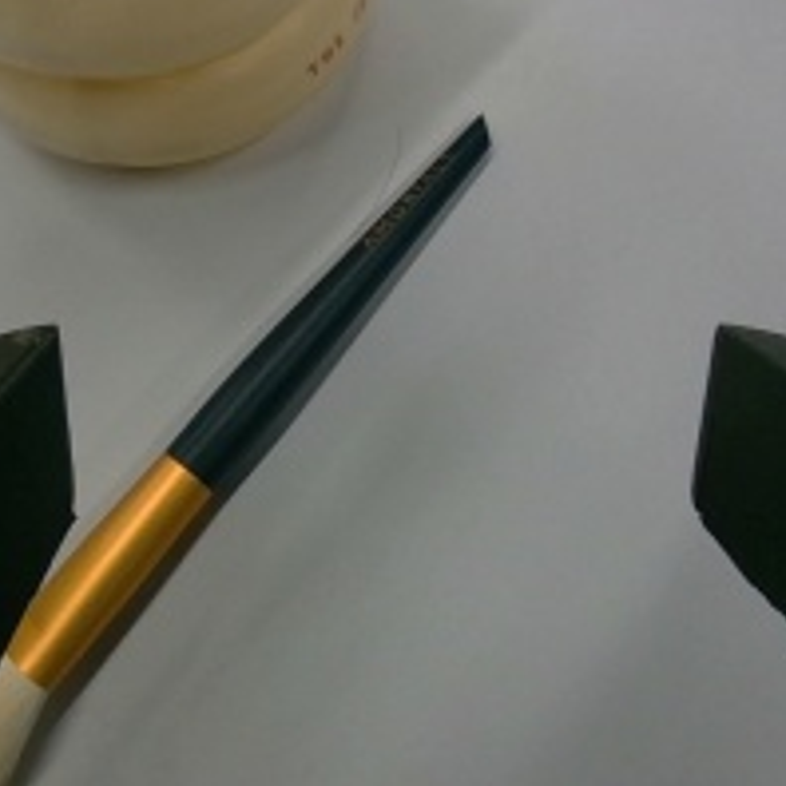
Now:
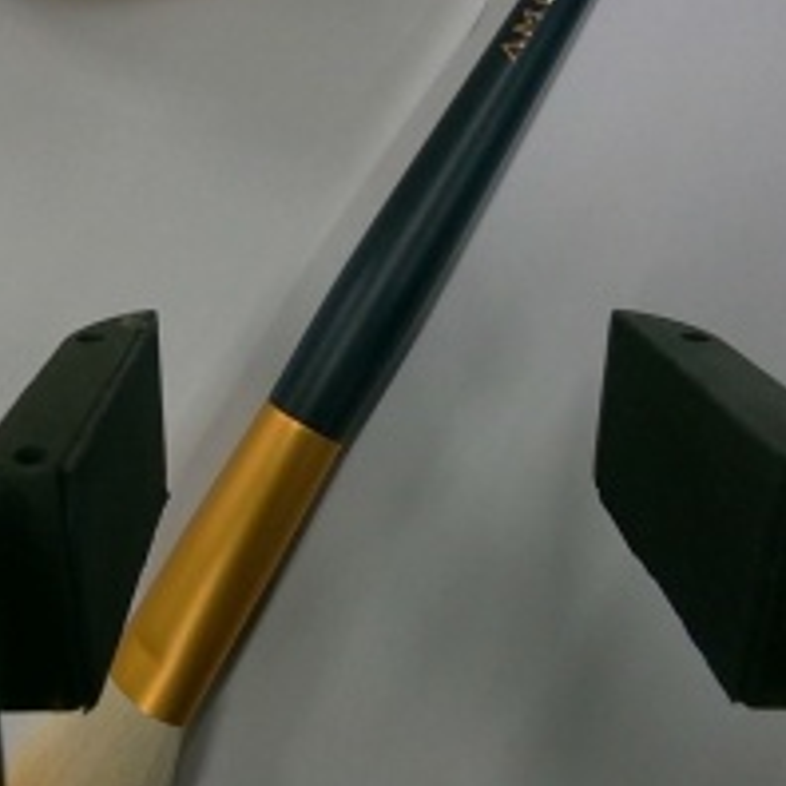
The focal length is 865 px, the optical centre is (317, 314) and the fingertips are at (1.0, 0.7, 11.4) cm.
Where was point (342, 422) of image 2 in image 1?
[217, 471]
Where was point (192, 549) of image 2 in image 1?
[85, 556]
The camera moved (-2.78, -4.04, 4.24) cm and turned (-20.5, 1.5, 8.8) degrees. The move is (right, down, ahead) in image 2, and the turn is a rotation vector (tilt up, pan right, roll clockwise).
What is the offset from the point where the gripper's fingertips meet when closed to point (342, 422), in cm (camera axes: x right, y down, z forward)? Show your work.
Same point in image 1: (217, 471)
Lens distortion: small
Corrected for the turn = (217, 471) rotated by (20.5, -1.5, -8.8) degrees = (195, 175)
Shift in y = 175 - 422 = -247 px
Pixels from centre = 175 - 314 = -139 px
Depth = (focal length × move down - pixels from centre × move ahead) / shift = (865 × (-4.04) - (-139) × 4.24) / (-247) = (-3494.6 - (-589.36)) / (-247) = -2905.24 / (-247) = 11.8 cm
Right of the camera = (x - centre x) × depth / focal length = (342 - 317) × 11.8 / 865 = 0.3 cm
Down from the camera = (y - centre y) × depth / focal length = (422 - 314) × 11.8 / 865 = 1.5 cm
From the fingertips = (right, down, depth) - fingertips = (0.3, 1.5, 11.8) - (1.0, 0.7, 11.4) = (-0.7, 0.8, 0.4) cm
Would closing now pinch that exact spot? yes
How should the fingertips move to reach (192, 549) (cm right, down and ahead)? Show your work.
Same point in image 1: (85, 556)
Lens distortion: small
Corrected for the turn = (85, 556) rotated by (20.5, -1.5, -8.8) degrees = (85, 275)
Shift in y = 275 - 549 = -274 px
Pixels from centre = 275 - 314 = -39 px
Depth = (focal length × move down - pixels from centre × move ahead) / shift = (865 × (-4.04) - (-39) × 4.24) / (-274) = (-3494.6 - (-165.36)) / (-274) = -3329.24 / (-274) = 12.2 cm
Right of the camera = (x - centre x) × depth / focal length = (192 - 317) × 12.2 / 865 = -1.8 cm
Down from the camera = (y - centre y) × depth / focal length = (549 - 314) × 12.2 / 865 = 3.3 cm
From the fingertips = (right, down, depth) - fingertips = (-1.8, 3.3, 12.2) - (1.0, 0.7, 11.4) = (-2.8, 2.6, 0.8) cm
Would closing now pinch that exact spot? no
